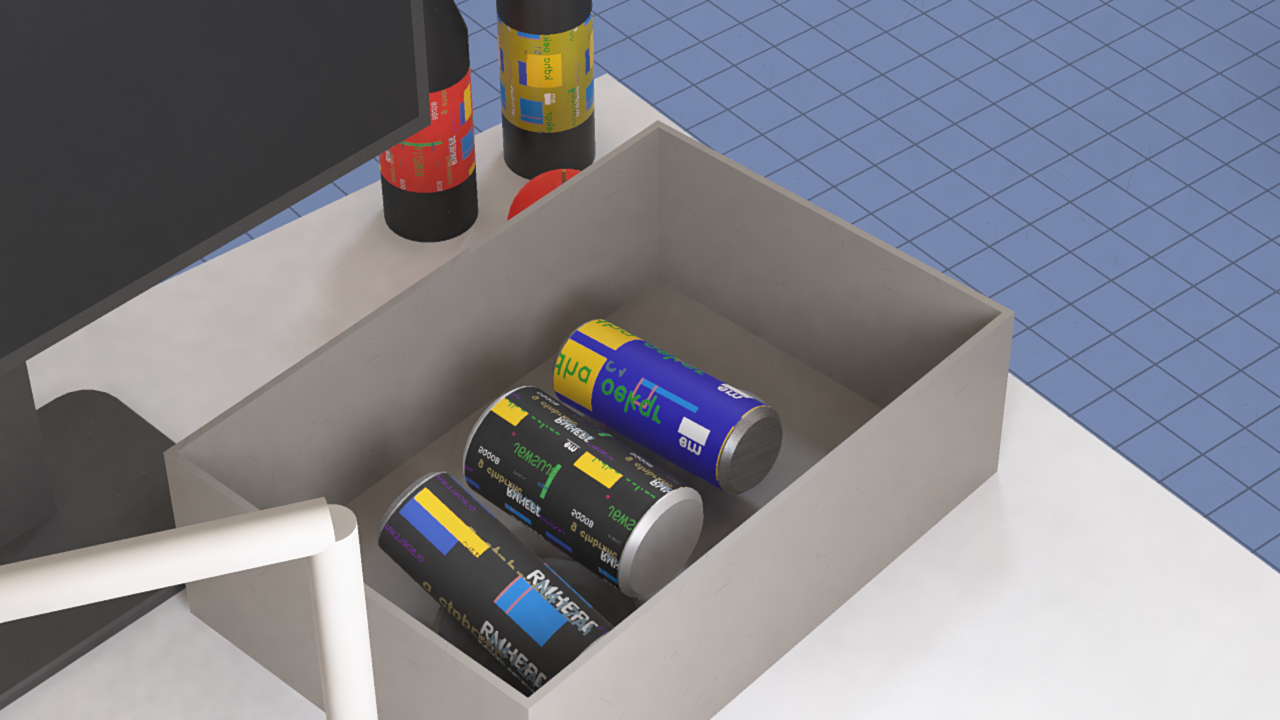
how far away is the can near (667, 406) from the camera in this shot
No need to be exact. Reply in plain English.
About 1.5 m from the camera.
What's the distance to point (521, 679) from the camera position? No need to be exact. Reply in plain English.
Roughly 1.4 m.
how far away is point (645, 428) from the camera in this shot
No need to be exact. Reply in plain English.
I'd say 1.5 m.
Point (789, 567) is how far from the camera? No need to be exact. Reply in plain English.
It's 1.4 m away.
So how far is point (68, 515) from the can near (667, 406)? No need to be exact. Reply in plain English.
The distance is about 0.3 m.
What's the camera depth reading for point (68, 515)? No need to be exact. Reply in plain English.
The camera is 1.5 m from point (68, 515).
